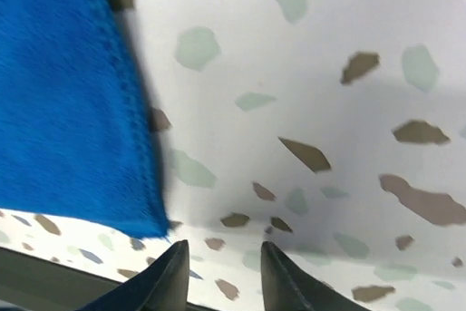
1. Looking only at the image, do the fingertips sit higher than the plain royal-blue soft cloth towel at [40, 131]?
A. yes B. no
B
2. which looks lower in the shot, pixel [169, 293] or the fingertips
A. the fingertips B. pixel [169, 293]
B
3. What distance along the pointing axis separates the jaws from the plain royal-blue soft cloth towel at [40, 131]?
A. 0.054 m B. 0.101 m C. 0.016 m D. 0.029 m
D
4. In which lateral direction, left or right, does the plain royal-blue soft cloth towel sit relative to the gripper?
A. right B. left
B
